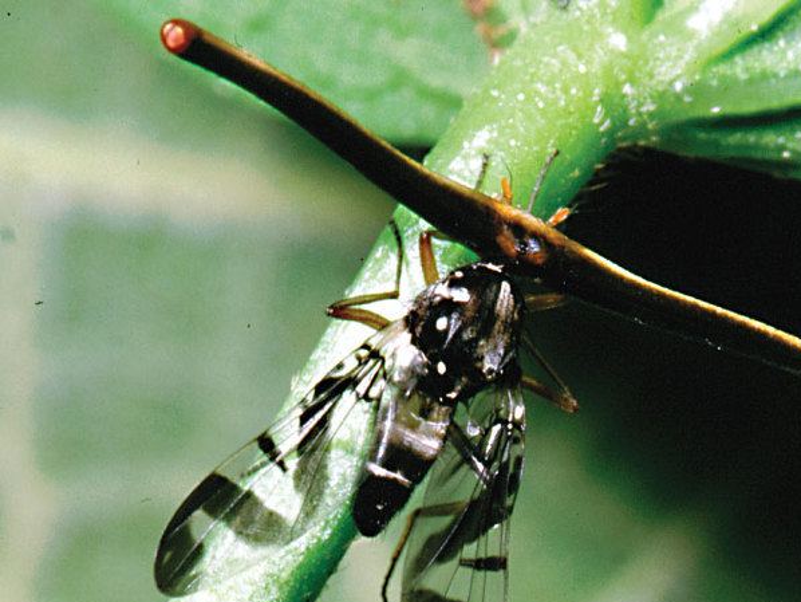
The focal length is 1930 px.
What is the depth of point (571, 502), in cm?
5.4
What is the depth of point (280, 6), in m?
0.05
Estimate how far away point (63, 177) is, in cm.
5.4
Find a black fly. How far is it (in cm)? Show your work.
Location: (434, 400)
Endpoints: (182, 593), (563, 212)
Span in pixels = sqrt((563 - 182)^2 + (593 - 212)^2) = 539 px
Actual span ≈ 1.2 cm
Distance = focal length * actual span / span in pixels = 1930 * 1.2 / 539 = 4.3 cm
